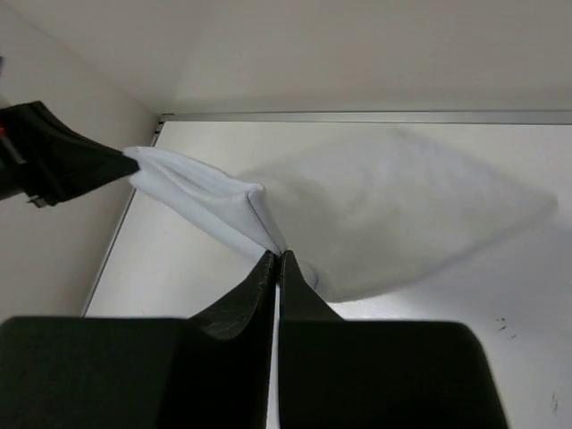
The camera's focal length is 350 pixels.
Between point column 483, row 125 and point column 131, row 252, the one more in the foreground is point column 483, row 125.
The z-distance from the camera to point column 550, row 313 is 42.4cm.
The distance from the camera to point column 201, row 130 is 82.9cm.
